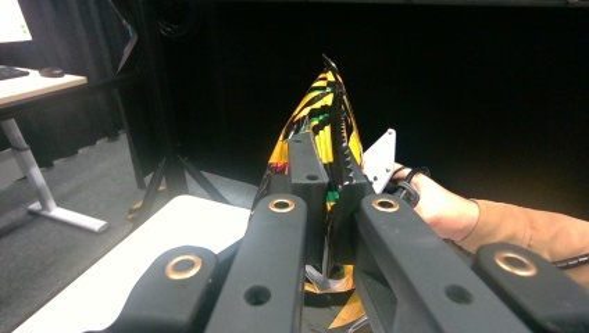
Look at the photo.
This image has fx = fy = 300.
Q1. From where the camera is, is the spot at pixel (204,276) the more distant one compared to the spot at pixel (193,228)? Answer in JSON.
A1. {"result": false}

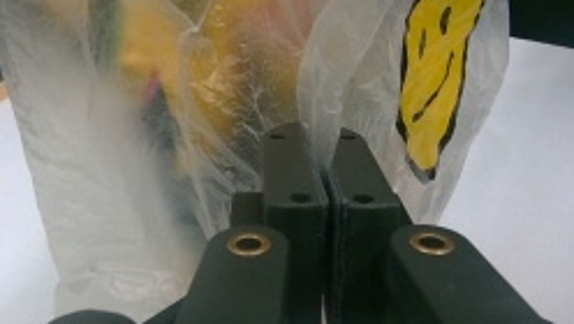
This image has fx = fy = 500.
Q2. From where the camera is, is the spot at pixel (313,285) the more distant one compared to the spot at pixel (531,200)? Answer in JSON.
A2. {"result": false}

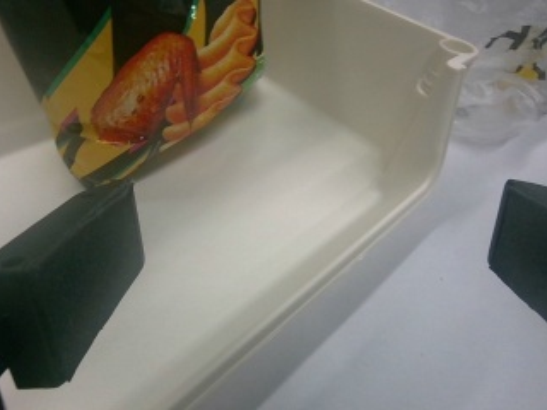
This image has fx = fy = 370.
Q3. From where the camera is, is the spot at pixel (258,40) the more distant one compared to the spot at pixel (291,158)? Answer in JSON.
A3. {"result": false}

